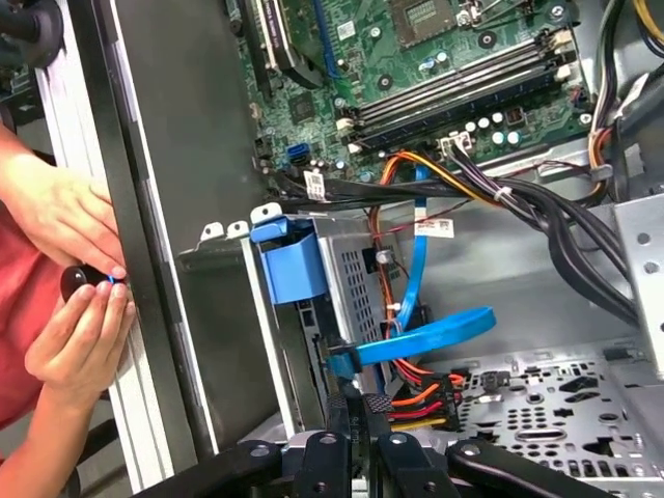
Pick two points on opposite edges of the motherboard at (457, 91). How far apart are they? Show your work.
Actual span: about 25.8 cm
Edges: (248, 91), (586, 91)
Apparent span = 586 - 248 = 338 px
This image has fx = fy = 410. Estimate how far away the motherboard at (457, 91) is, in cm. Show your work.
Distance = focal length * actual span / apparent span = 410 * 25.8 / 338 = 31.3 cm
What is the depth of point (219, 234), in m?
0.21
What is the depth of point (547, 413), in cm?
22.1
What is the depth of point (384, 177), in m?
0.28
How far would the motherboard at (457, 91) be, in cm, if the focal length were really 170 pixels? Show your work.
Distance = focal length * actual span / apparent span = 170 * 25.8 / 338 = 13.0 cm
